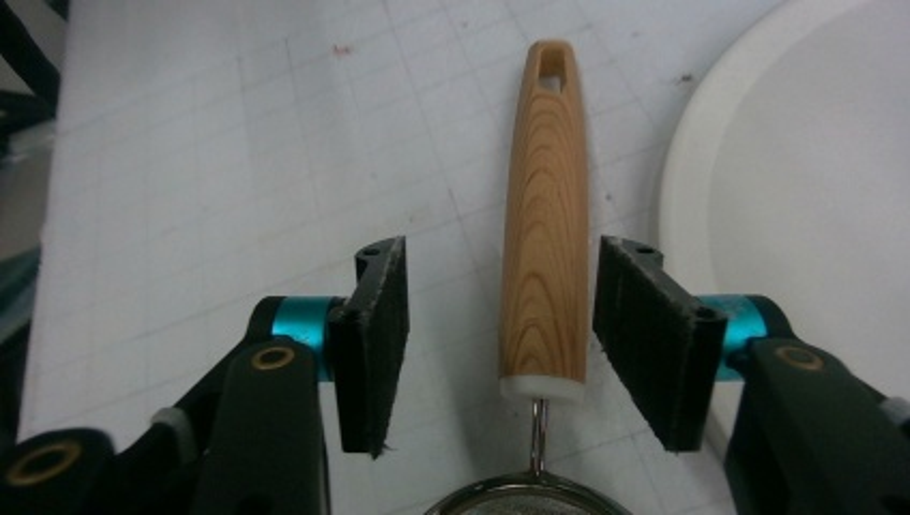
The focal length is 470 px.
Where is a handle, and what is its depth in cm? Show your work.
Pixel: (544, 260)
Endpoints: (507, 221), (586, 221)
Size in pixels = 586 - 507 = 79 px
Real size ≈ 2.1 cm
Distance from the camera = focal length · real size / size in pixels = 470 · 2.1 / 79 = 12.5 cm
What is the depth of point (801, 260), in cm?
11.8
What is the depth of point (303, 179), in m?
0.177
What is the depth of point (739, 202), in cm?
12.7
